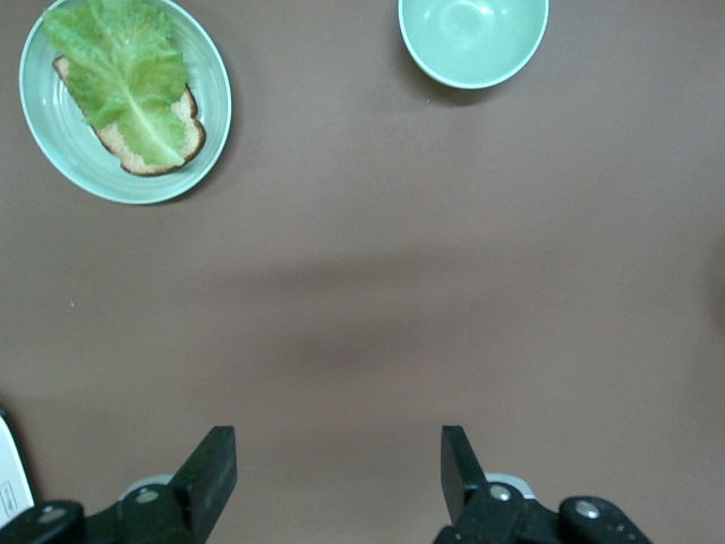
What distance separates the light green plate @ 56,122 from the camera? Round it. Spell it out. seventeen inches
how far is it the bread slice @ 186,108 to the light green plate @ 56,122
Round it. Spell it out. five inches
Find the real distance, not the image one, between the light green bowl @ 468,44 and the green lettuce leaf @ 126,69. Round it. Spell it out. thirteen inches
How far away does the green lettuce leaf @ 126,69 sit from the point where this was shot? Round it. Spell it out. sixteen inches
